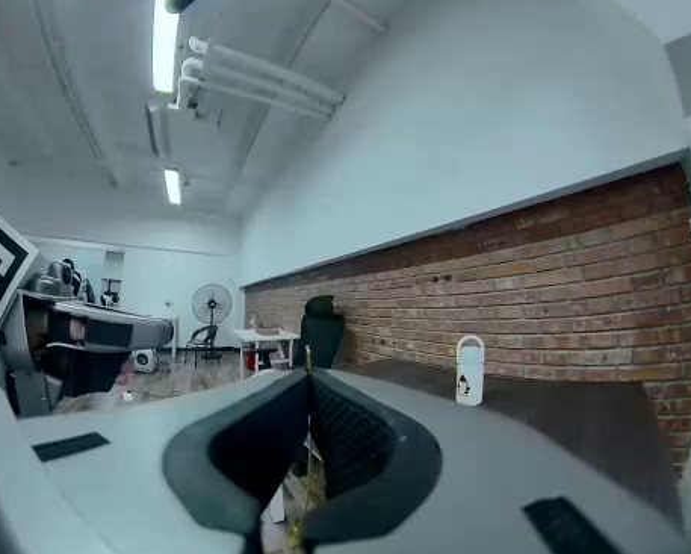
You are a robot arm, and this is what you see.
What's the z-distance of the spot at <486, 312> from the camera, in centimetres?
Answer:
94.6 centimetres
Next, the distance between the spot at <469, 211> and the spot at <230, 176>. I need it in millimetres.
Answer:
3725 millimetres
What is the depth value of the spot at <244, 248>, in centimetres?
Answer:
435.2 centimetres
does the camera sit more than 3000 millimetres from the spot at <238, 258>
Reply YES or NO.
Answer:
YES
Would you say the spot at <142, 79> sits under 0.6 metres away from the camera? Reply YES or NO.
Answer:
NO
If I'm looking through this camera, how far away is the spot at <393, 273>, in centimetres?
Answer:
140.2 centimetres
